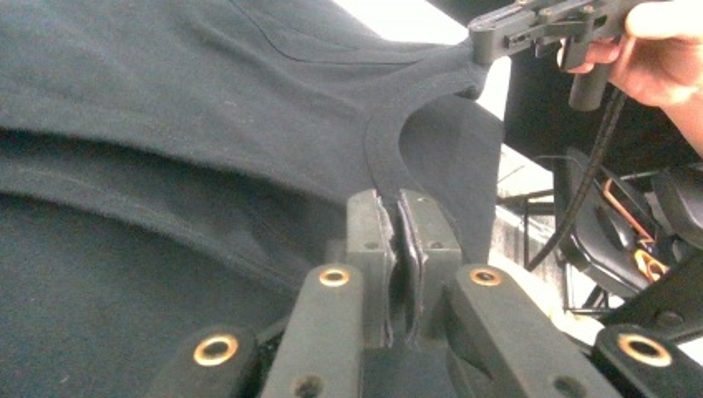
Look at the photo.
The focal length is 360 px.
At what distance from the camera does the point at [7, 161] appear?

12.9 cm

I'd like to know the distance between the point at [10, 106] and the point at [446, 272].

17.1 cm

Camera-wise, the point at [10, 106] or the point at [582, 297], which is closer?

the point at [10, 106]

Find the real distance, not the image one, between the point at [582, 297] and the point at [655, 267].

50.4 cm

